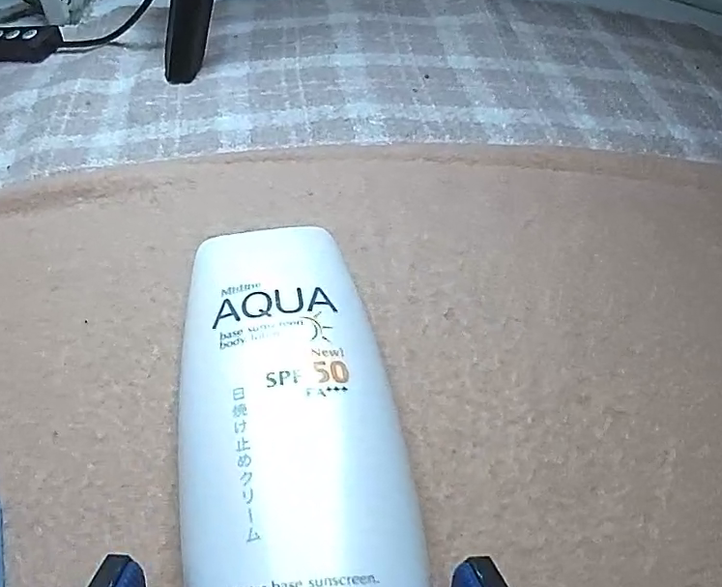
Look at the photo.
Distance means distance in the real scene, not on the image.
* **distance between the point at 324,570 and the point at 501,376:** 7.6 cm.
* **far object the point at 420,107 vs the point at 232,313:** The point at 420,107.
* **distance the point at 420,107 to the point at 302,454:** 15.7 cm.
